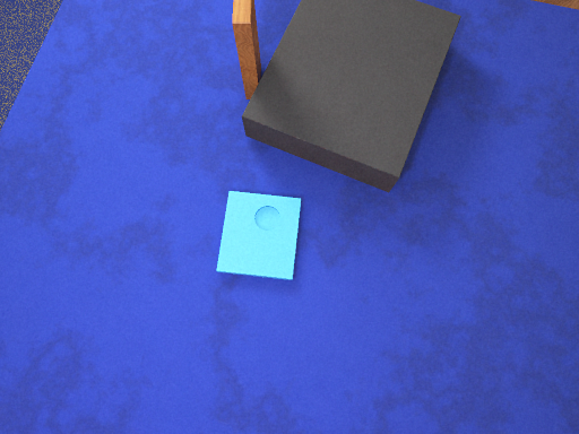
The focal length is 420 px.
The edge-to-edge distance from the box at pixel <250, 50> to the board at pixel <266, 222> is 12.6 centimeters.
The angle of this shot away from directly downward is 16 deg.
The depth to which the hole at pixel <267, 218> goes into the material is 0.4 centimeters.
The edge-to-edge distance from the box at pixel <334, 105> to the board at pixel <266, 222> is 5.0 centimeters.
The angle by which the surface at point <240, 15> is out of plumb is 90 deg.
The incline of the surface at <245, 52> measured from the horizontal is 90 deg.
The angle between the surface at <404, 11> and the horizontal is 0 deg.
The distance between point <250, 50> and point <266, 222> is 18.6 centimeters.
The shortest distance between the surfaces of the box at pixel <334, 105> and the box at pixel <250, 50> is 0.5 centimeters.
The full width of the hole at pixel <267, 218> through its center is 2.9 centimeters.
